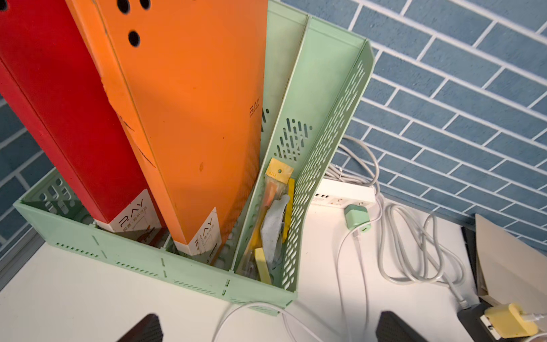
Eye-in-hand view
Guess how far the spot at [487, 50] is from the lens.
Roughly 37.0 centimeters
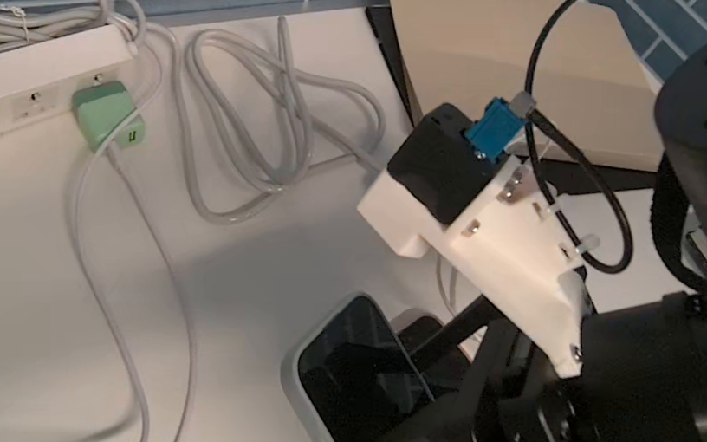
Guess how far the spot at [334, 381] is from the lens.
Roughly 29.0 centimeters
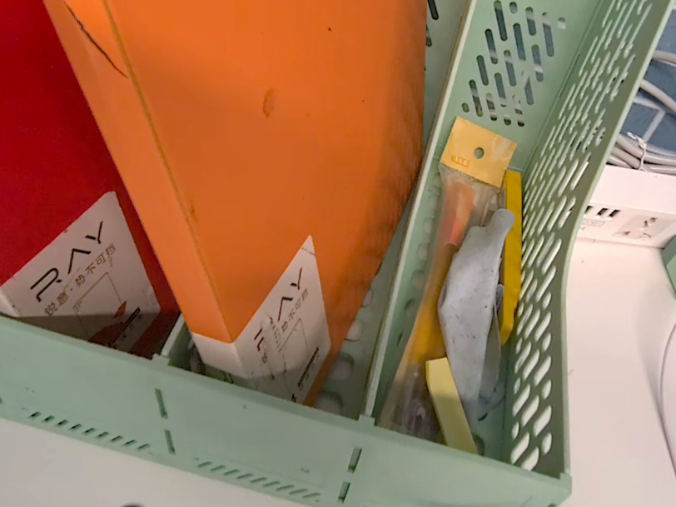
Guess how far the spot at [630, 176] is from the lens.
Roughly 37.3 centimeters
